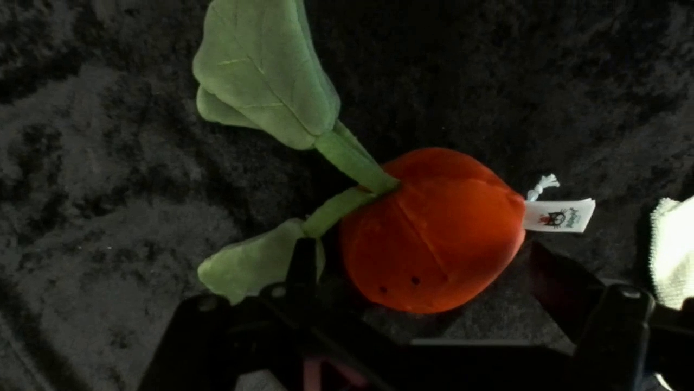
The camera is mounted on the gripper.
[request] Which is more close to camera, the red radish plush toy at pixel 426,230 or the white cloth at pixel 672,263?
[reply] The red radish plush toy.
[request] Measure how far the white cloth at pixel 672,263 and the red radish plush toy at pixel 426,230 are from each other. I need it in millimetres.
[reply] Approx. 166 mm.
